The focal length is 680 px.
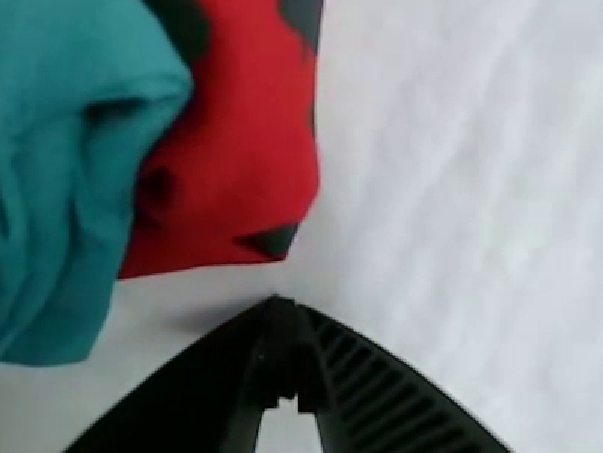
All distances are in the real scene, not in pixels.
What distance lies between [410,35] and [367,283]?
4.2 centimetres

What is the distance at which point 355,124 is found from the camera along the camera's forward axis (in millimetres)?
111

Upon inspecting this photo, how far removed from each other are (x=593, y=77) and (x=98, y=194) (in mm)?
76

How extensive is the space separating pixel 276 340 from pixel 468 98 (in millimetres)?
50

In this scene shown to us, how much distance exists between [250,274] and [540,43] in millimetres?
61

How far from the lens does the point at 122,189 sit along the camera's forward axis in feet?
0.29

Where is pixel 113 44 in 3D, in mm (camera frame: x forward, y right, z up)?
(73, -20, 19)

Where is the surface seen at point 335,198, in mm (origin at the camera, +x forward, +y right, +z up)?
(115, 6, 5)

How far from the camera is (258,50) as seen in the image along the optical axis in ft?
0.28

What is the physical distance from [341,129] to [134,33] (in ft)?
0.15

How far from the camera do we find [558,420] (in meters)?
0.12

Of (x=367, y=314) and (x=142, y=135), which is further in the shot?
(x=367, y=314)

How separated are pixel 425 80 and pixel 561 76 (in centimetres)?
2.1

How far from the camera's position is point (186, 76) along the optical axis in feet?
0.26

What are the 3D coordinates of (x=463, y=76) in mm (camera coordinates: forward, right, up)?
(107, 26, 24)

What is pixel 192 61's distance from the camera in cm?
8.3

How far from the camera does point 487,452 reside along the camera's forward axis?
90 mm

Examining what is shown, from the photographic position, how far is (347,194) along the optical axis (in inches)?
4.51

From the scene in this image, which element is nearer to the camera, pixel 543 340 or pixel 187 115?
pixel 187 115

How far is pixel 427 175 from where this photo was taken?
0.369ft
